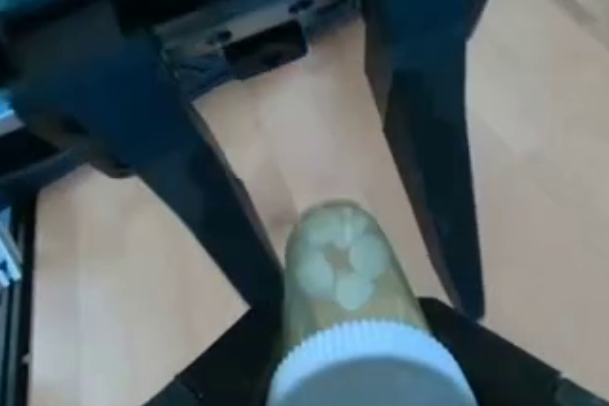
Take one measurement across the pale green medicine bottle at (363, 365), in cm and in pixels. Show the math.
Real size ≈ 2.2 cm
Endpoints: (284, 359), (461, 373)
Size in the image = √((461 - 284)² + (373 - 359)²) = 178 px
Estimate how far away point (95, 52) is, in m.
0.122
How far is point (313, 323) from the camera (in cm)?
8.5
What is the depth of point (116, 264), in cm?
48.9
